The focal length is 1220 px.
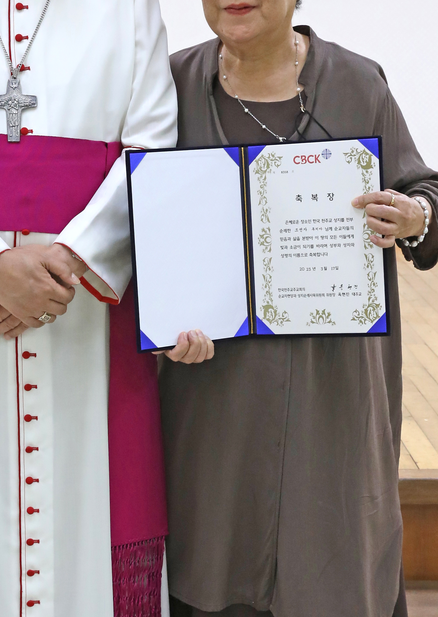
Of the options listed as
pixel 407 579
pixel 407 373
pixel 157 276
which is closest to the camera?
pixel 157 276

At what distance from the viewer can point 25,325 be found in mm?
1891

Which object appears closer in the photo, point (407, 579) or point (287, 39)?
point (287, 39)

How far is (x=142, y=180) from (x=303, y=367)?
404mm

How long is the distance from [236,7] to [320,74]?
7.6 inches

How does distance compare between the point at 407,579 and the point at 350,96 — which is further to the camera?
the point at 407,579

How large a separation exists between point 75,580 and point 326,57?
3.12 feet

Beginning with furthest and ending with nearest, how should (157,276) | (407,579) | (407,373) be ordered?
(407,373)
(407,579)
(157,276)

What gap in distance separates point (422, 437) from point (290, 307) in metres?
1.11

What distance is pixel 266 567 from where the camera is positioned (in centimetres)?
204

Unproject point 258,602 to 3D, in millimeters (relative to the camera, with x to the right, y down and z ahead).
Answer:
(64, 487, 2052)

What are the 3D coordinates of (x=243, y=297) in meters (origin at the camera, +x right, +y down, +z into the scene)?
(0.04, -0.02, 1.91)

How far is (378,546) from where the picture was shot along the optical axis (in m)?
2.06

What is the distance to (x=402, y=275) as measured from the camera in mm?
4915

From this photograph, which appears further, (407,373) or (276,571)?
(407,373)

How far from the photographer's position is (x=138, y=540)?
2.06 meters

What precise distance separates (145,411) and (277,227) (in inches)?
15.5

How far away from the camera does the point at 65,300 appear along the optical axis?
187 cm

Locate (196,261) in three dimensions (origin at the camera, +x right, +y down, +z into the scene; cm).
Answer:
(-3, -7, 188)

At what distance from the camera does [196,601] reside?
2070 millimetres

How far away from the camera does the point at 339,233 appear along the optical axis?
189 centimetres

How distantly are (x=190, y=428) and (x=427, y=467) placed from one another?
32.2 inches

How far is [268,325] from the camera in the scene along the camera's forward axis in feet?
6.31
